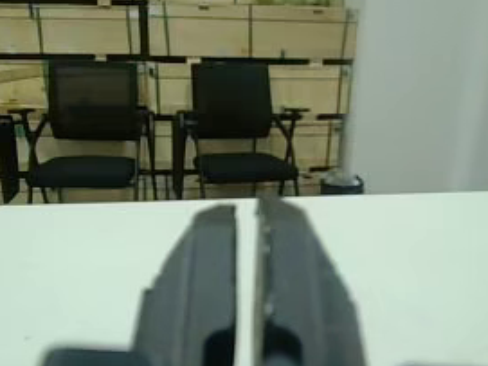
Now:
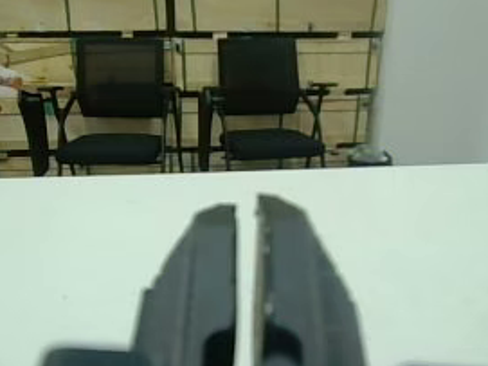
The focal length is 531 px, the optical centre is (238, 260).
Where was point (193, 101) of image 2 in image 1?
[167, 125]
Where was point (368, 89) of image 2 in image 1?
[339, 114]
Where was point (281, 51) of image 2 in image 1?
[254, 76]
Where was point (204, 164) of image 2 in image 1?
[178, 187]
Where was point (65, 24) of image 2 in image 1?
[37, 46]
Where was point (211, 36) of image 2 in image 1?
[185, 61]
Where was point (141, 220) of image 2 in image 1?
[112, 253]
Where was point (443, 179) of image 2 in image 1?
[417, 209]
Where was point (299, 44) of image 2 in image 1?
[272, 69]
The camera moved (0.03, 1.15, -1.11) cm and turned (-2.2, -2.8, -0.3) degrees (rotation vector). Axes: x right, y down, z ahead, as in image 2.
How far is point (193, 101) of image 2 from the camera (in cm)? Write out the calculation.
Match in image 1: (167, 125)
Lens distortion: small
With the camera's turn undone = (167, 125) rotated by (2.2, 2.8, 0.3) degrees = (193, 104)
Disparity in y = 104 - 101 = 3 px, too small to triangulate
Estimated depth ≈ 260.8 cm
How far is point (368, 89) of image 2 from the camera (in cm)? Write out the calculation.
Match in image 1: (339, 114)
Lens distortion: small
With the camera's turn undone = (339, 114) rotated by (2.2, 2.8, 0.3) degrees = (368, 91)
Disparity in y = 91 - 89 = 2 px, too small to triangulate
Estimated depth ≈ 270.2 cm
